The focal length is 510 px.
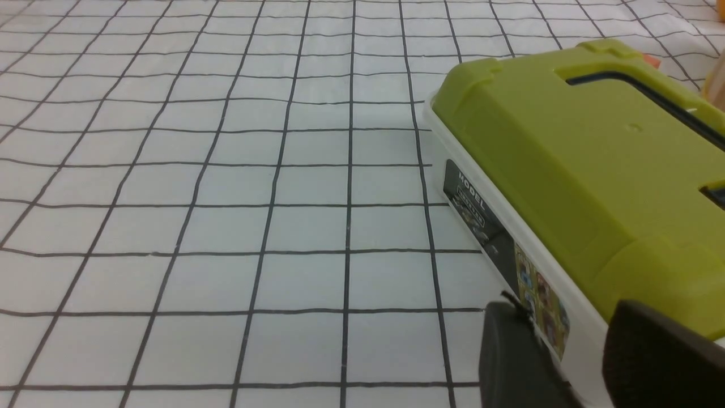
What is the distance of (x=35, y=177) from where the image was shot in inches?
15.04

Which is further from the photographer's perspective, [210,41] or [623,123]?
[210,41]

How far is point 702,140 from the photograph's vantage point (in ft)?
0.793

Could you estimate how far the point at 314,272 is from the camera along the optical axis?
1.044 ft

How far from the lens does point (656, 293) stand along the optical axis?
7.25 inches

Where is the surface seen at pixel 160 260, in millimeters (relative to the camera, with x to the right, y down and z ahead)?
(-129, 32, 324)

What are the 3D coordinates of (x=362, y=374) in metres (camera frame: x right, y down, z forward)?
(-0.001, 0.086, 0.268)

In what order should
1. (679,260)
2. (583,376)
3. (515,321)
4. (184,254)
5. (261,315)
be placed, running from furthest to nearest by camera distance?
(184,254) → (261,315) → (583,376) → (679,260) → (515,321)

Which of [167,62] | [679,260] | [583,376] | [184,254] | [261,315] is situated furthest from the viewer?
[167,62]

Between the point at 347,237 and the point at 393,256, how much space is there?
0.112 feet

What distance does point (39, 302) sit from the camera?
0.299 meters

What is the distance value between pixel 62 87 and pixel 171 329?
1.038 feet

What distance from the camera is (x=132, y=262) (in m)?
0.323

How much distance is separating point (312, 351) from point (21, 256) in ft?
0.654

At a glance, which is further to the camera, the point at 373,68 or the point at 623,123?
the point at 373,68

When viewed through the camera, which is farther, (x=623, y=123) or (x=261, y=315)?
(x=261, y=315)

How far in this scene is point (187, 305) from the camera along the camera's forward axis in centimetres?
29.9

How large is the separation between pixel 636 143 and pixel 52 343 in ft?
1.037

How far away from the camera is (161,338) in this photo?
283mm

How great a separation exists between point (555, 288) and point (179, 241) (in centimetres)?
23.3

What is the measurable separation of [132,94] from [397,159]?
256 millimetres

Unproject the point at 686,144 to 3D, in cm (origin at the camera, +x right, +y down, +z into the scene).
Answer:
(15.0, -3.1, 24.0)

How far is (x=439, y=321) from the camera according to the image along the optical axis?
294 mm
